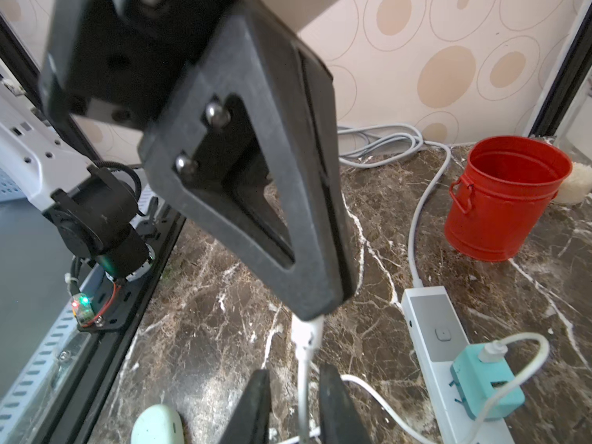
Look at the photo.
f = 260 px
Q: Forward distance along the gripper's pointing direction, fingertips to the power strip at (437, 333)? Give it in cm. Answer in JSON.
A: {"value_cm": 13}
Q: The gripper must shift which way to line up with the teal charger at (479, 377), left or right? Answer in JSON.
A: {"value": "right"}
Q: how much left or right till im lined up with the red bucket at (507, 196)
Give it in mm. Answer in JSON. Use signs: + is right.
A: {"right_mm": 224}
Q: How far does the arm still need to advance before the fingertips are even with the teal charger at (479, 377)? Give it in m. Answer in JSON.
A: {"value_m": 0.07}
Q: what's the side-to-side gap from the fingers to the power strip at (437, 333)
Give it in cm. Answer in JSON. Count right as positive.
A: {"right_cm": 14}
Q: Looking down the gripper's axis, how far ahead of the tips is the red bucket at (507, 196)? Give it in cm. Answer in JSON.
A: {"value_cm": 20}
